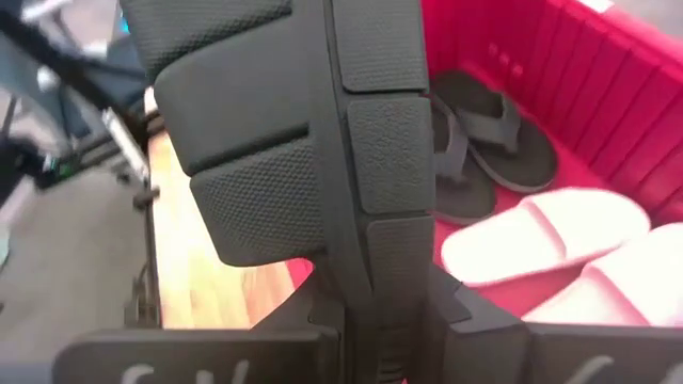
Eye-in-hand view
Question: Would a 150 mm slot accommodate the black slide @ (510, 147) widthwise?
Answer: yes

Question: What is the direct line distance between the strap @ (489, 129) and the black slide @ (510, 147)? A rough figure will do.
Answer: 40 mm

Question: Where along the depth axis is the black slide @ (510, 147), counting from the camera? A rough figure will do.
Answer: 503 mm

